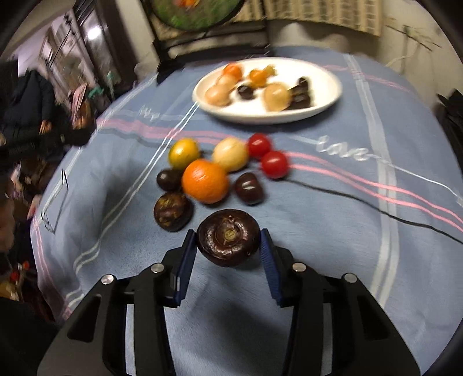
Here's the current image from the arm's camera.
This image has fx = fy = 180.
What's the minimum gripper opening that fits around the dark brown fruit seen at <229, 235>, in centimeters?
4.2 centimeters
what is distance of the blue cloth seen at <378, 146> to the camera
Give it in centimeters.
16.5 centimeters
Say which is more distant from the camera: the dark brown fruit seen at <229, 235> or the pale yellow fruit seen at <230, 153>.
The pale yellow fruit
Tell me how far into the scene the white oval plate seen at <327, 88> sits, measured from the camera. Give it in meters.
0.238 meters
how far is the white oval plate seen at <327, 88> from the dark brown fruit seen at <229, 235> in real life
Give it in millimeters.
294 millimeters
